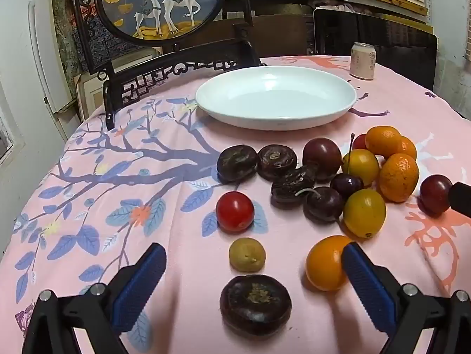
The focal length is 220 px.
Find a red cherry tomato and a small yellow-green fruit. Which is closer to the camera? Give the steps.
Red cherry tomato: at (234, 211), depth ≈ 16.0 cm
Small yellow-green fruit: at (247, 254), depth ≈ 13.6 cm
Depths: 13.6 < 16.0
Closer to the camera: small yellow-green fruit
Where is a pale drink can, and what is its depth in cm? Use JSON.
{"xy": [363, 61], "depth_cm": 41.1}
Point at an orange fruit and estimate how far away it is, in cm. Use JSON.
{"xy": [325, 263], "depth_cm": 11.6}
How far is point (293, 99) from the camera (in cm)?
33.9
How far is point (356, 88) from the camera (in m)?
0.377
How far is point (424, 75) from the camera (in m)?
1.130
